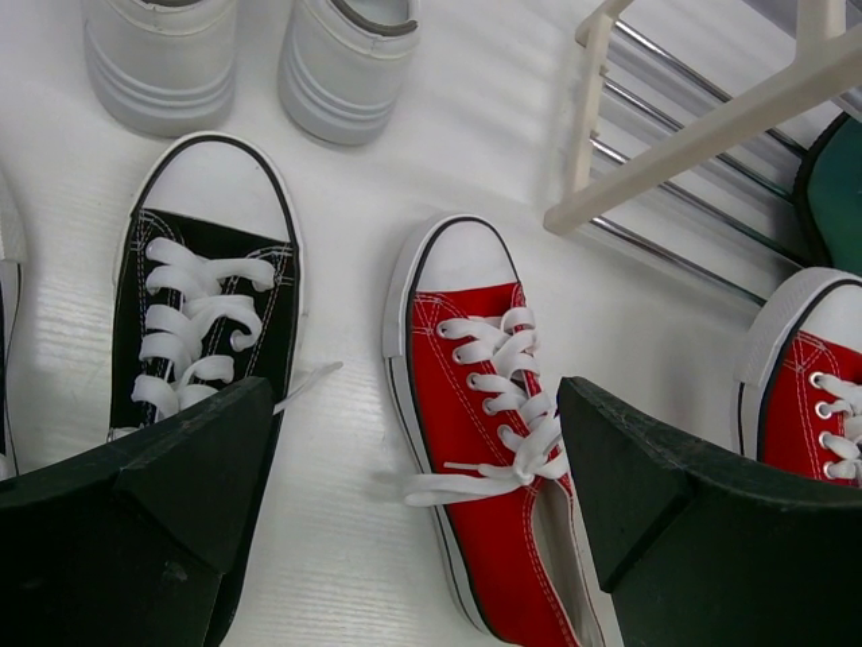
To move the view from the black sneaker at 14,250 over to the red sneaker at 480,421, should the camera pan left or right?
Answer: right
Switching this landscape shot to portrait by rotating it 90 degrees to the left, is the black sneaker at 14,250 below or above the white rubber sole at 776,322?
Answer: below
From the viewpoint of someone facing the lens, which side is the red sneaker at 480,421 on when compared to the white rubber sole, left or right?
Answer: right
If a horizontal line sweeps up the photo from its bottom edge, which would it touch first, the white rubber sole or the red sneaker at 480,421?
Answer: the red sneaker
